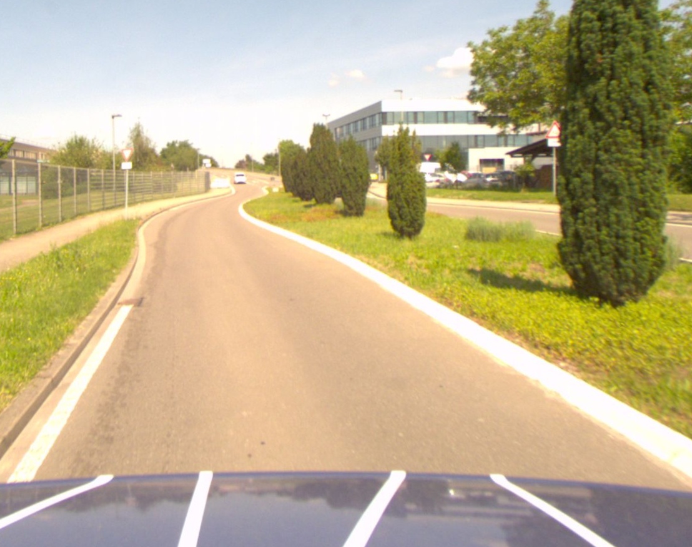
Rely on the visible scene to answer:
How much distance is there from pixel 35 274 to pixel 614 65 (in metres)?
8.26

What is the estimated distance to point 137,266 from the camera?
10642mm

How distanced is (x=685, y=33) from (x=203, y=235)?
86.0 ft

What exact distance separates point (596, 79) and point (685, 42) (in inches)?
1121

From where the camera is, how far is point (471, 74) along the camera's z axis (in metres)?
36.3

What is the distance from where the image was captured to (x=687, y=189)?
2638 cm

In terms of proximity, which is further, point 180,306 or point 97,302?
point 180,306

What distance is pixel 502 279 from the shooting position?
379 inches

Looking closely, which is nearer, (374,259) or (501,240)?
(374,259)

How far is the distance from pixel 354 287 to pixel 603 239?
360 cm

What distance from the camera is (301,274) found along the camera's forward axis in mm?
10140

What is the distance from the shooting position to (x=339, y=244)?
13584mm

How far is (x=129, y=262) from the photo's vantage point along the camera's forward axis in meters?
10.4

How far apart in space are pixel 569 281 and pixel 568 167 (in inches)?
45.5

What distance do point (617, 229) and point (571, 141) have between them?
95 cm

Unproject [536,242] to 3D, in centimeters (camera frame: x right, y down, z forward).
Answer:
(384, -78, 1369)

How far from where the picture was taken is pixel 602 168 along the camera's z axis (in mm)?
6165

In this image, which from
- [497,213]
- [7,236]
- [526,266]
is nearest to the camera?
[526,266]

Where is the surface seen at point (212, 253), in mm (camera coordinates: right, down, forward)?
(-3222, -444, 13054)

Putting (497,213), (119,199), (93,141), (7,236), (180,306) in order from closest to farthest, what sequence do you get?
(180,306), (7,236), (497,213), (119,199), (93,141)

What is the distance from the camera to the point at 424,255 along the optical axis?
12.1 meters

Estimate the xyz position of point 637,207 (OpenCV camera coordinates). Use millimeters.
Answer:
(2614, -678, 6185)

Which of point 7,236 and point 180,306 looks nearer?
point 180,306
